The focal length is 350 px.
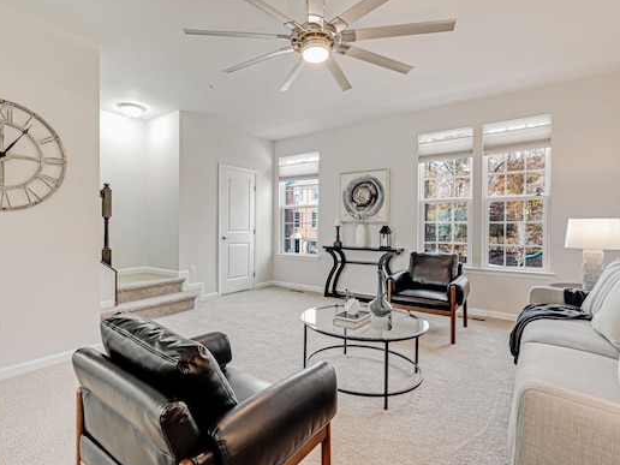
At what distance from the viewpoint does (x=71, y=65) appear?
9.73 feet

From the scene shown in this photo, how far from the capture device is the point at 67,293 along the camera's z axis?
118 inches

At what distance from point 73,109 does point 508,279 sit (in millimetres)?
4961

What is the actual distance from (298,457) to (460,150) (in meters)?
4.38

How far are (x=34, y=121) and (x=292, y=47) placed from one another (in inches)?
86.4

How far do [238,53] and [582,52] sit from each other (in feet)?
10.3

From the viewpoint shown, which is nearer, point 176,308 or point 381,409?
point 381,409

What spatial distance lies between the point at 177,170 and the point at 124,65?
1.72 m

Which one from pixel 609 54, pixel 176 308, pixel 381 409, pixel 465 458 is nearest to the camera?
pixel 465 458

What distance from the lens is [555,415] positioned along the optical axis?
1.16 m

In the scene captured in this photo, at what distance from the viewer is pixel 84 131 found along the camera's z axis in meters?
3.10

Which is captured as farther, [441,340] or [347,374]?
[441,340]

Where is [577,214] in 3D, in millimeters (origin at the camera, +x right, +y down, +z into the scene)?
(2939, -199, 4044)

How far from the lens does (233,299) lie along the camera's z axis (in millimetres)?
5373

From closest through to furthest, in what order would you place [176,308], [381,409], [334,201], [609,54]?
[381,409], [609,54], [176,308], [334,201]

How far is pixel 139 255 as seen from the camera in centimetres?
545

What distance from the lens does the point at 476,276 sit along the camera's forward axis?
15.2ft

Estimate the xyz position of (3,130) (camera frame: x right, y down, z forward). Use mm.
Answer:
(-2355, -783, 2607)

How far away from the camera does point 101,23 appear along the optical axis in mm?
2764

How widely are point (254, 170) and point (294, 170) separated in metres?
0.75

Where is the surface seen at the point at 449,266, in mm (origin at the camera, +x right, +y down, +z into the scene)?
(1606, 388, 4165)

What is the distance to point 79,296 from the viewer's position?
10.1 ft

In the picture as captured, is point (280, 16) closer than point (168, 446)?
No
